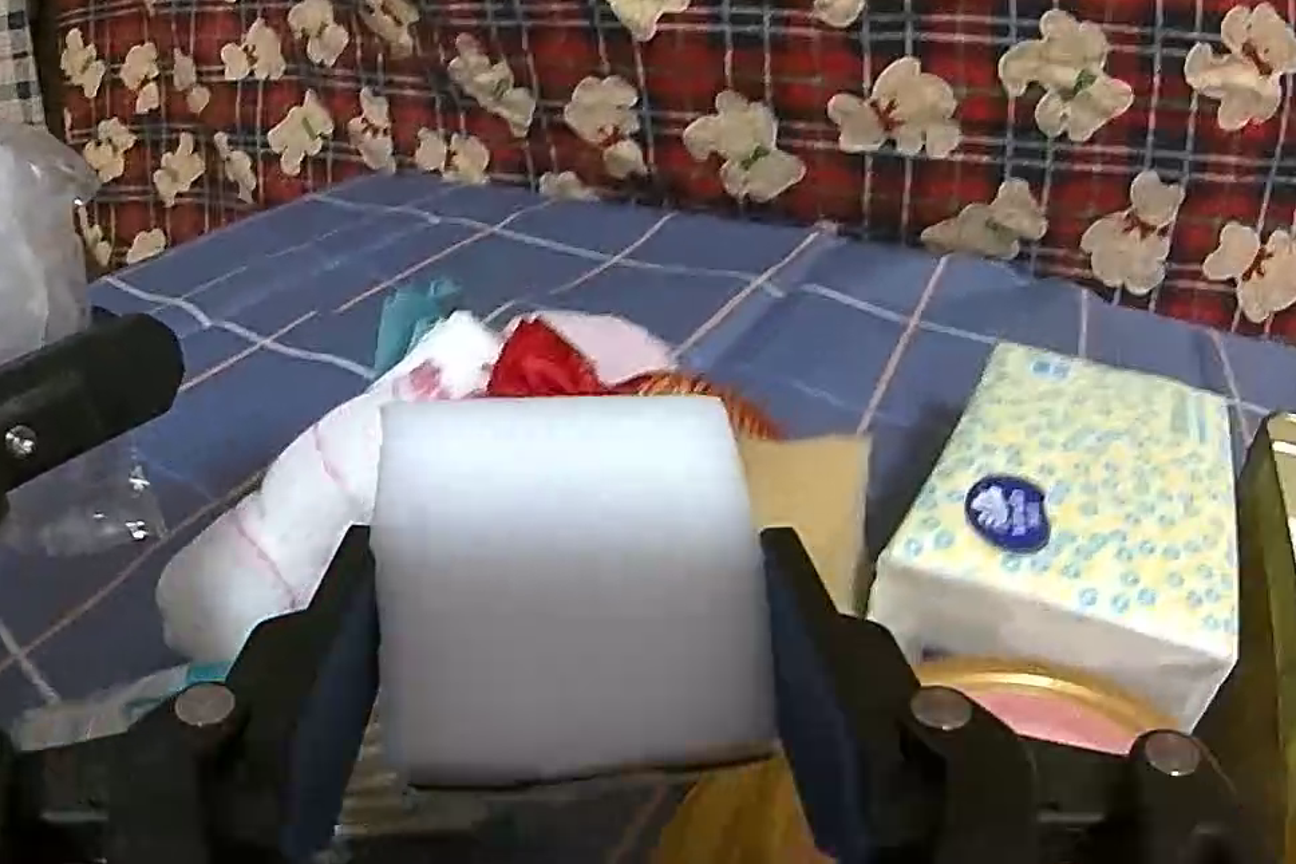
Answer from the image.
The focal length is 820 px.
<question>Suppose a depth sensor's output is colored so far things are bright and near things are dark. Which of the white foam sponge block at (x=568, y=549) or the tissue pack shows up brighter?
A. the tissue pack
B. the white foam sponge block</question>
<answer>A. the tissue pack</answer>
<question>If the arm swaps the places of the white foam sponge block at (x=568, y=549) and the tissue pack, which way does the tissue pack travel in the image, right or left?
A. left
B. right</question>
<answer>A. left</answer>
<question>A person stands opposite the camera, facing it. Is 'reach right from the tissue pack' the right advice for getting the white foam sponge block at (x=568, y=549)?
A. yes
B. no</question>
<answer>A. yes</answer>
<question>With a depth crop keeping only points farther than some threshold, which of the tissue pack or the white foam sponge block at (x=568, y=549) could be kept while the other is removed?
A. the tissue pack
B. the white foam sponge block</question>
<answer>A. the tissue pack</answer>
